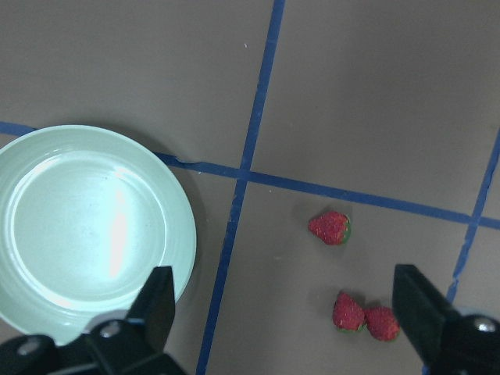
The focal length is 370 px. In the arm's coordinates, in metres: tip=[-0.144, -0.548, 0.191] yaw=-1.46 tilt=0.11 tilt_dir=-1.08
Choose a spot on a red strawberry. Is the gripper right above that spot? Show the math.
Red strawberry: at (383, 324)
Spot straight below the gripper: (253, 194)
Gap right in the picture ≈ 0.122 m
Gap up in the picture ≈ -0.127 m
Picture right, in the arm's axes = (cos(yaw), sin(yaw)) = (cos(-1.46), sin(-1.46)) = (0.111, -0.994)
Picture up, in the arm's axes = (-sin(yaw), cos(yaw)) = (0.994, 0.111)
Move = gap right × picture right + gap up × picture up = 0.122 × (0.111, -0.994) + (-0.127) × (0.994, 0.111) = (-0.113, -0.135) m
Goal = tip + move = (-0.144, -0.548) + (-0.113, -0.135) = (-0.257, -0.683) m
Length of the move = √((-0.113)² + (-0.135)²) = 0.176 m
Lined up (within 0.02 m)? 0.176 ≥ 0.02, so no
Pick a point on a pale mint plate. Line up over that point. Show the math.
Pale mint plate: at (96, 212)
Spot straight below the gripper: (253, 194)
Gap right in the picture ≈ -0.143 m
Gap up in the picture ≈ -0.012 m
Picture right, in the arm's axes = (cos(yaw), sin(yaw)) = (cos(-1.46), sin(-1.46)) = (0.111, -0.994)
Picture up, in the arm's axes = (-sin(yaw), cos(yaw)) = (0.994, 0.111)
Move = gap right × picture right + gap up × picture up = -0.143 × (0.111, -0.994) + (-0.012) × (0.994, 0.111) = (-0.028, 0.141) m
Goal = tip + move = (-0.144, -0.548) + (-0.028, 0.141) = (-0.172, -0.407) m
Length of the move = √((-0.028)² + 0.141²) = 0.144 m
Already lined up (within 0.02 m)? 0.144 ≥ 0.02, so no
